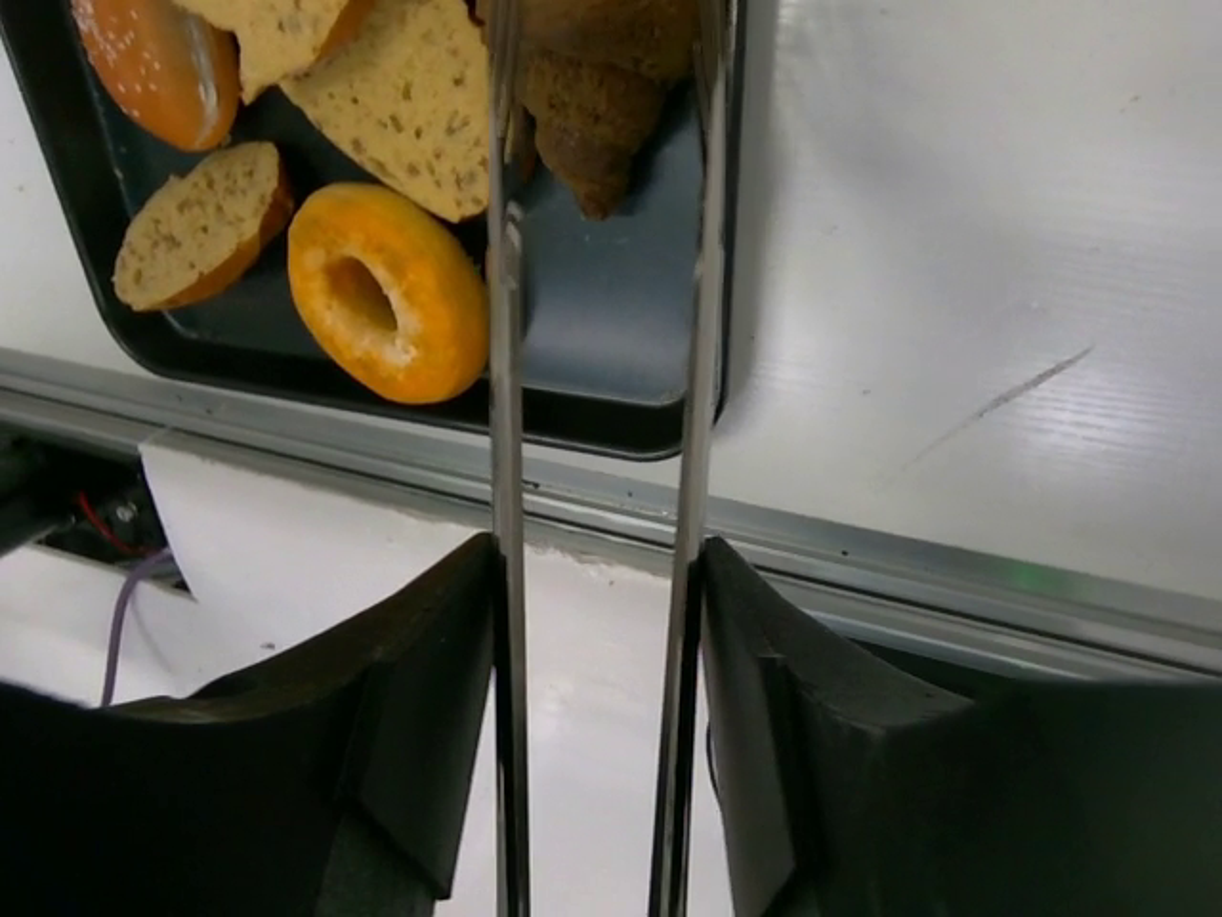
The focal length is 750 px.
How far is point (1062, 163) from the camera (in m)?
0.228
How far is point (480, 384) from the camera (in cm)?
34.1
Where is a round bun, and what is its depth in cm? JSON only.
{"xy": [388, 291], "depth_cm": 30.1}
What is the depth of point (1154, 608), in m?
0.281
